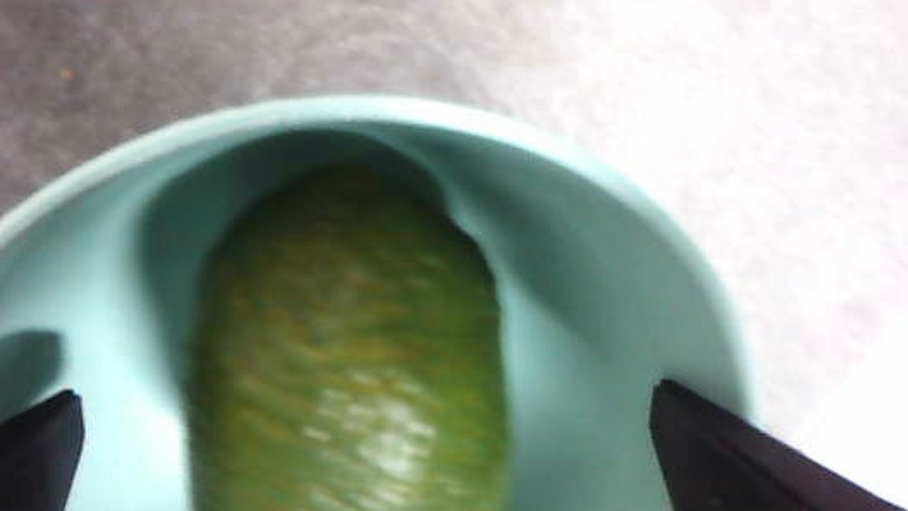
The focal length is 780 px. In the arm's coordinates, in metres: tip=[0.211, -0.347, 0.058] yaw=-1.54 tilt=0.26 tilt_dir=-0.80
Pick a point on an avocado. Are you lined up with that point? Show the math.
Avocado: pixel (349, 389)
Where the gripper would land: (376, 407)
Gap right in the picture ≈ -0.006 m
Gap up in the picture ≈ 0.007 m
Picture right, in the arm's axes = (cos(yaw), sin(yaw)) = (cos(-1.54), sin(-1.54)) = (0.031, -1.000)
Picture up, in the arm's axes = (-sin(yaw), cos(yaw)) = (1.000, 0.031)
Move = gap right × picture right + gap up × picture up = -0.006 × (0.031, -1.000) + 0.007 × (1.000, 0.031) = (0.007, 0.006) m
Goal = tip + move = (0.211, -0.347) + (0.007, 0.006) = (0.218, -0.341) m
Length of the move = √(0.007² + 0.006²) = 0.009 m
Lined up (within 0.02 m)? 0.009 < 0.02, so yes
